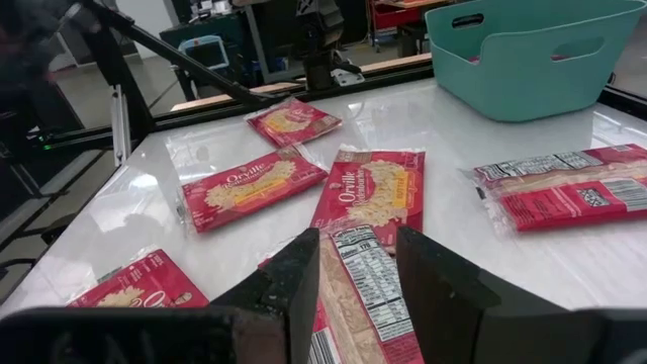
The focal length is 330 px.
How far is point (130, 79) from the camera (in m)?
0.582
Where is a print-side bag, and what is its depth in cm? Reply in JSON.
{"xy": [571, 188], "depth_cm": 28.9}
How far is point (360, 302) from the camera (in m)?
0.229
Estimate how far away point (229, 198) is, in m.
0.373
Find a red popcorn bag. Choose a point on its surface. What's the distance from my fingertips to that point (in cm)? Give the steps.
Where the fingertips would meet: at (356, 239), depth ~ 10.9 cm
Red popcorn bag: at (233, 193), depth ~ 38.0 cm
Forward = object depth - fingertip depth = 38.0 - 10.9 = 27.1 cm
Right of the fingertips ~ -11.7 cm
Down from the fingertips ~ -0.7 cm
Total distance = sqrt(forward**2 + right**2 + down**2) = sqrt(27.1**2 + (-11.7)**2 + (-0.7)**2) = 29.5 cm
